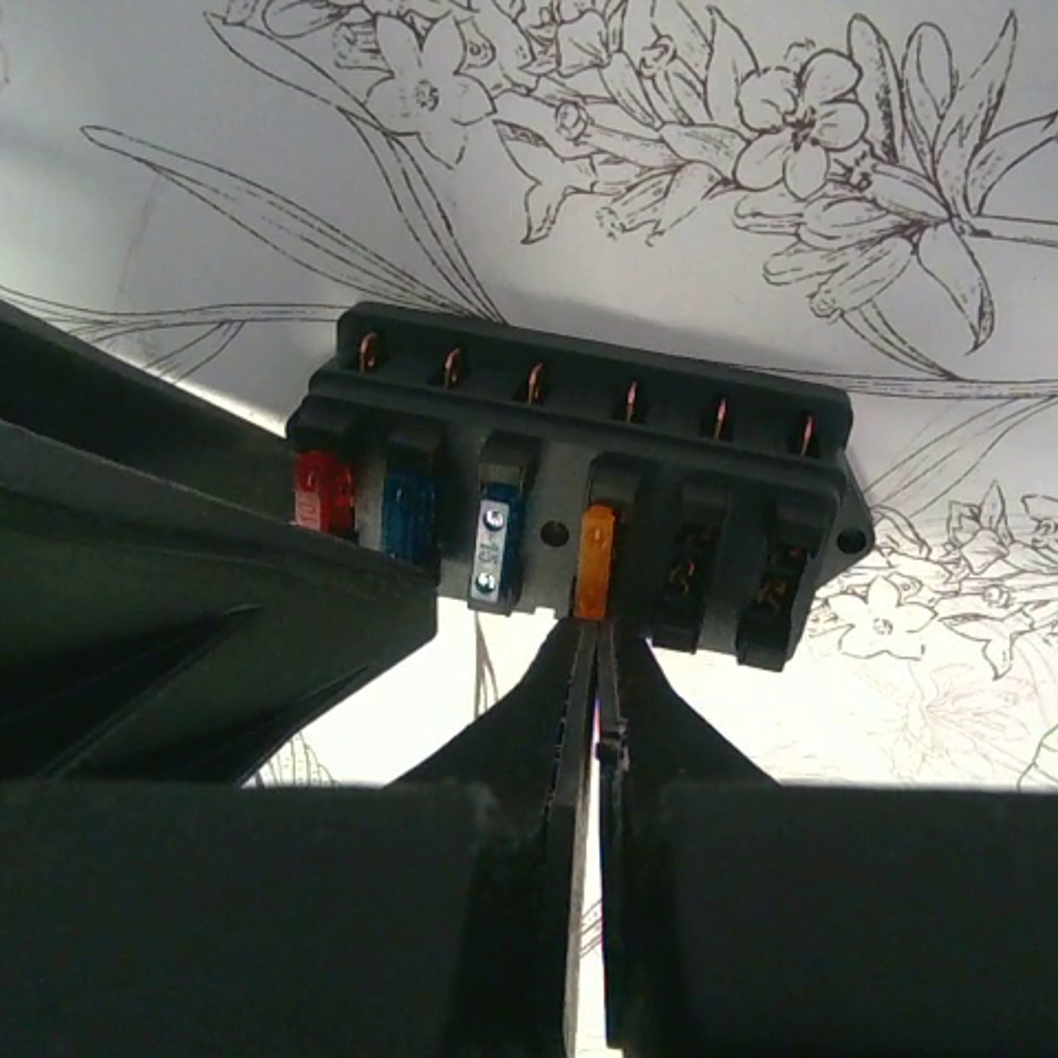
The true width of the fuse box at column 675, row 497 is 5 centimeters.
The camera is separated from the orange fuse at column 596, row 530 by 14 centimeters.
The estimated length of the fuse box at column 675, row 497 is 11 centimeters.
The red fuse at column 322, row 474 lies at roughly 14 centimeters from the camera.
